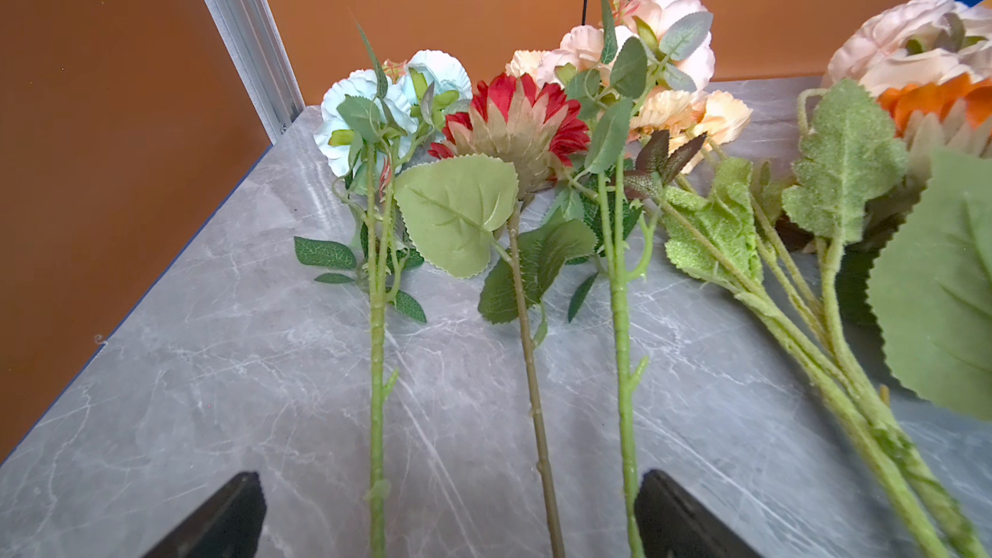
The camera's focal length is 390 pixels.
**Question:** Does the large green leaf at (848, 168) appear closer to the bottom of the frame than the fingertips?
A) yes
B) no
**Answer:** B

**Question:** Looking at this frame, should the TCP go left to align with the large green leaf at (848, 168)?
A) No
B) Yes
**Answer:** A

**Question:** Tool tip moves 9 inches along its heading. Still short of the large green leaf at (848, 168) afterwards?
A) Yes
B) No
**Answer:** B

